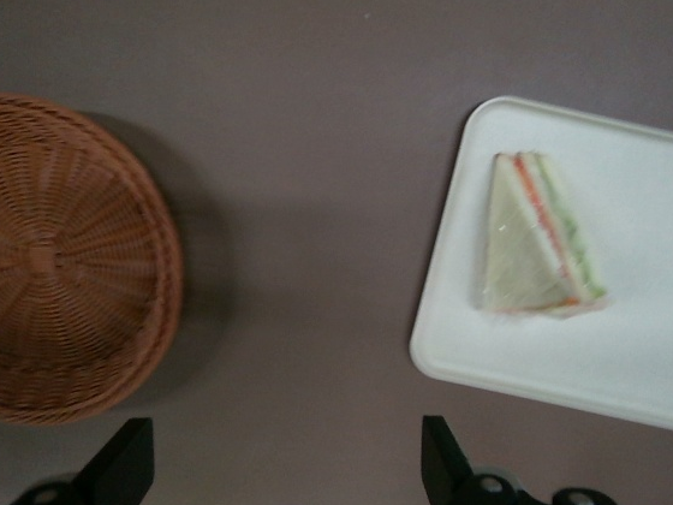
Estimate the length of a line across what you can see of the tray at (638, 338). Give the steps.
Physical size ~ 27.1 cm
Edge pixels: (568, 406), (629, 124)
Size in pixels = sqrt((629 - 568)**2 + (406 - 124)**2) = 289 px
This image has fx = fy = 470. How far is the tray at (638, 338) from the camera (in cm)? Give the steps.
Distance from the camera = focal length * physical size / size in pixels = 470 * 27.1 / 289 = 44.1 cm
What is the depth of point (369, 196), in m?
0.430
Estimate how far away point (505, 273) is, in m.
0.433
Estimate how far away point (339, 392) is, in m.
0.463
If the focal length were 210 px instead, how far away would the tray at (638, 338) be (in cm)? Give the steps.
Distance from the camera = focal length * physical size / size in pixels = 210 * 27.1 / 289 = 19.7 cm
